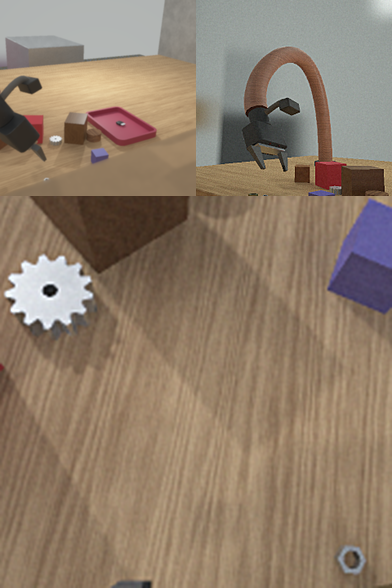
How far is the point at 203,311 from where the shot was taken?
193 millimetres

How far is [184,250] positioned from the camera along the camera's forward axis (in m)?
0.202

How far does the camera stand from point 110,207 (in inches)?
6.53

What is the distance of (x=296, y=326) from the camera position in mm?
194

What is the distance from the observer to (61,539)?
0.163 meters

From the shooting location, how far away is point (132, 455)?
173 mm
